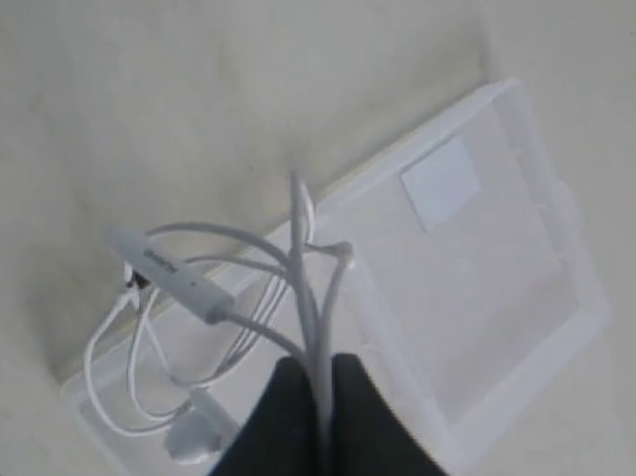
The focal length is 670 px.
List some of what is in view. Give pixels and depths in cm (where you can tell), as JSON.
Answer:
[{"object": "earbud", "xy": [197, 437], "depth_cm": 20.1}, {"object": "clear case", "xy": [515, 314]}, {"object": "inline remote", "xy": [167, 268]}, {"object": "white earphone cable", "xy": [150, 343]}]

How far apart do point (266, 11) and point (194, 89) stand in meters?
0.04

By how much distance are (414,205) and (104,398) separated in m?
0.12

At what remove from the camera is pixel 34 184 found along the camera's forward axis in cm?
18.1

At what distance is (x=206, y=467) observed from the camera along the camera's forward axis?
209 mm

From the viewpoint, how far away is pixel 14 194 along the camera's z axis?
0.586 ft

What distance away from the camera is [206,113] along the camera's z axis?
203 millimetres

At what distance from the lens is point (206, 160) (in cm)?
20.4

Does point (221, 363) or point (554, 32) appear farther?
point (554, 32)

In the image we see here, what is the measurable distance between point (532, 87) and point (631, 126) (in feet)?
0.20

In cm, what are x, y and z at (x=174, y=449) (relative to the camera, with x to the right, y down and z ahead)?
(-4.2, 6.2, 20.0)

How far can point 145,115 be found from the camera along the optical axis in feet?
0.64

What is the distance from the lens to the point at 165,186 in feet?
0.65

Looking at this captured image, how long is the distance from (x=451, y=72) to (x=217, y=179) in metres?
0.10

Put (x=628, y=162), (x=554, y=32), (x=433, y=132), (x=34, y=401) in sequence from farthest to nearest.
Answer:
1. (x=628, y=162)
2. (x=554, y=32)
3. (x=433, y=132)
4. (x=34, y=401)

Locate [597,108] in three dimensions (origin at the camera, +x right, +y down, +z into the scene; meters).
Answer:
(0.118, -0.055, 0.288)

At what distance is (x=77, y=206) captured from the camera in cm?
18.6

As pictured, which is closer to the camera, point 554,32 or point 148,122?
point 148,122
